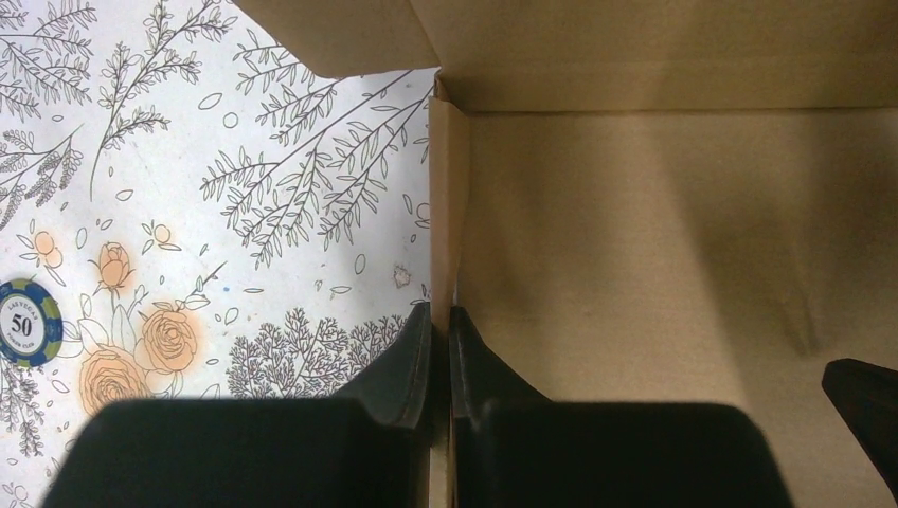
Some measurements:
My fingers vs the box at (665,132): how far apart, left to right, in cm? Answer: right 6.4
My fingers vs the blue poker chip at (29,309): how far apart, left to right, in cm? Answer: left 18.6
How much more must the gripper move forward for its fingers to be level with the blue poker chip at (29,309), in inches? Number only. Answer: 1.2
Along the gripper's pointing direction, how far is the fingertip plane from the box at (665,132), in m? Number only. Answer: 0.031
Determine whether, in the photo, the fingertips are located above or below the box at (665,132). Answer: below
